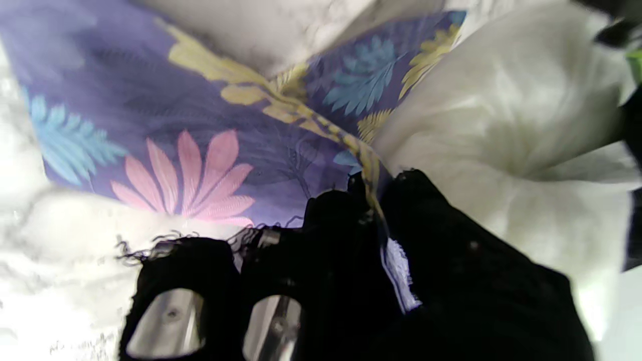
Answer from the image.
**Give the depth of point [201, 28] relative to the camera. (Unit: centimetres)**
14.2

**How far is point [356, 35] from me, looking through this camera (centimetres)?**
20.1

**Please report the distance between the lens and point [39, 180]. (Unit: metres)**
0.131

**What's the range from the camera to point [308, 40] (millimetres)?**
188

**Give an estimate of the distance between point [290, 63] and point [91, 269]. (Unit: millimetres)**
185

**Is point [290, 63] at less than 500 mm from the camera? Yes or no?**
Yes.

